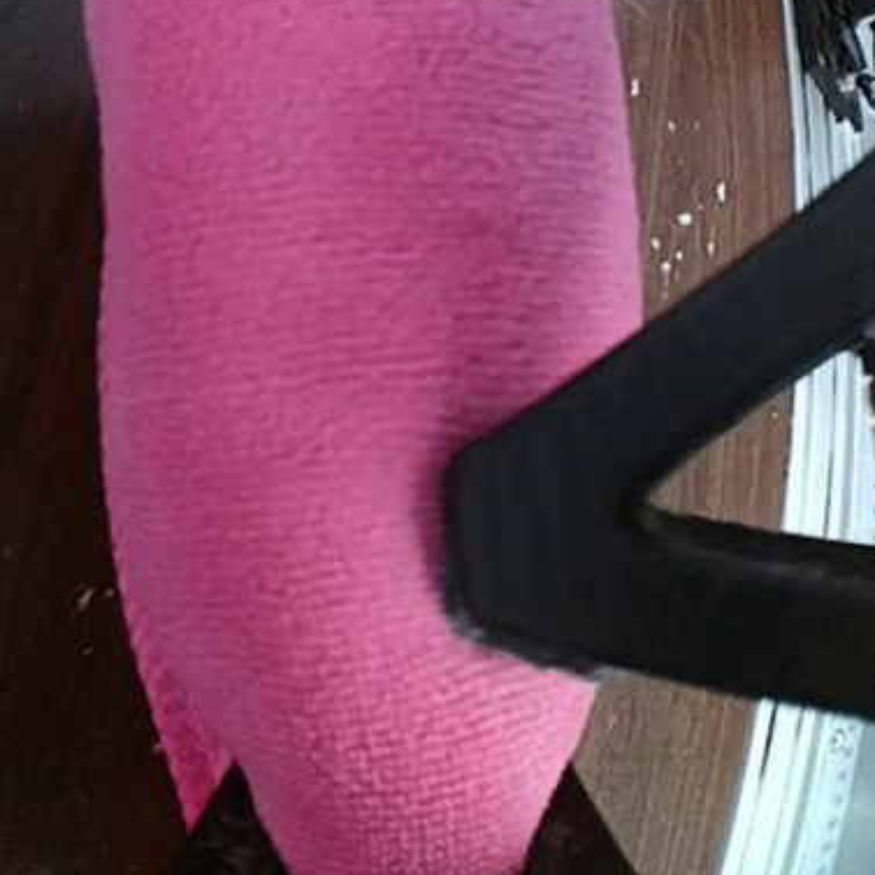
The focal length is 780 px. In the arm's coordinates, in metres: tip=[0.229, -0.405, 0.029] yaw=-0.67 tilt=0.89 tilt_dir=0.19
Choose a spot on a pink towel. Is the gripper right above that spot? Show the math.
Pink towel: at (367, 186)
Spot straight below the gripper: (294, 707)
Offset right in the picture ~ -0.029 m (measured in the arm's xy plane; from this camera angle, the point appears right of the landing spot)
Offset up in the picture ~ 0.059 m
Picture right, in the arm's axes = (cos(yaw), sin(yaw)) = (cos(-0.67), sin(-0.67)) = (0.784, -0.621)
Picture up, in the arm's axes = (-sin(yaw), cos(yaw)) = (0.621, 0.784)
Move = offset right * picture right + offset up * picture up = -0.029 * (0.784, -0.621) + 0.059 * (0.621, 0.784) = (0.014, 0.064) m
Goal = tip + move = (0.229, -0.405) + (0.014, 0.064) = (0.243, -0.341) m
Length of the move = sqrt(0.014**2 + 0.064**2) = 0.066 m
Lined up (within 0.02 m)? 0.066 >= 0.02, so no
